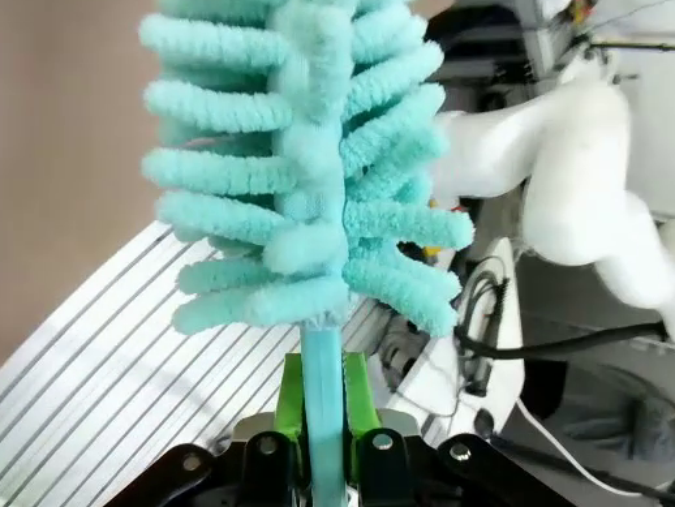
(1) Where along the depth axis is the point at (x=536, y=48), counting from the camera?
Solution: 141.3 cm
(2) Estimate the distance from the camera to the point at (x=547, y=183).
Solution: 47.6 cm
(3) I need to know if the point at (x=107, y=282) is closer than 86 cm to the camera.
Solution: Yes
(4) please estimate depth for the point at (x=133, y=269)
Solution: 48.1 cm
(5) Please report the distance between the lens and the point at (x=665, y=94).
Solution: 227.5 cm
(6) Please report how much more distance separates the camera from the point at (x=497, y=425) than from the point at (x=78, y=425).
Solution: 73.1 cm
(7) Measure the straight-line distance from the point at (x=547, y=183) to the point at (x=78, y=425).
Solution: 58.1 cm
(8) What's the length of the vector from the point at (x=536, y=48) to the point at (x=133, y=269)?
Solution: 147.7 cm
